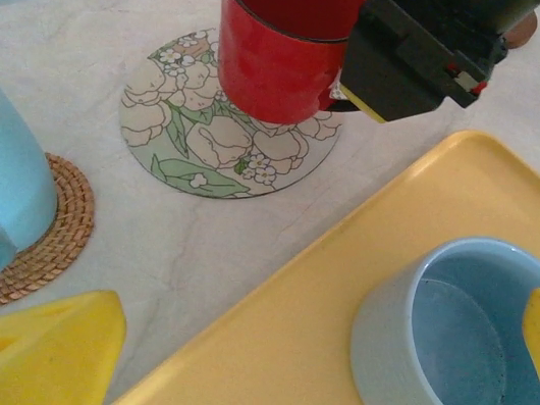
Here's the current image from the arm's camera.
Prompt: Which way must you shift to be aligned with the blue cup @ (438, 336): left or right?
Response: right

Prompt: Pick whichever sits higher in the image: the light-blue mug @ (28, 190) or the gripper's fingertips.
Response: the light-blue mug @ (28, 190)

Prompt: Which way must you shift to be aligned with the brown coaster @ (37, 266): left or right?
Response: left

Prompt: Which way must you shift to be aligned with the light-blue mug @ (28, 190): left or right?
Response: left

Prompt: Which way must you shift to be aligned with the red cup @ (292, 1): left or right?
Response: left

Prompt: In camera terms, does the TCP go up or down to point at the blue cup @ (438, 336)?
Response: down

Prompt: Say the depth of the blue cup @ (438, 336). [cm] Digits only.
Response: 24.8

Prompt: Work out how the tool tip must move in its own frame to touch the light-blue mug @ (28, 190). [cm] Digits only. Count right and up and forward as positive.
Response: (-15.5, -3.3, 11.3)

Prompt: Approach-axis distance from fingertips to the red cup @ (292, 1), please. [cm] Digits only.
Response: 22.2

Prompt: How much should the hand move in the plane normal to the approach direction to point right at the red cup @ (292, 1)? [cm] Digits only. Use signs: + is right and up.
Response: (-1.9, 5.1)

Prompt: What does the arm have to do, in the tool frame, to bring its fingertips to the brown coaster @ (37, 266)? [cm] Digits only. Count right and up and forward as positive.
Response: (-17.1, -9.0, 11.9)

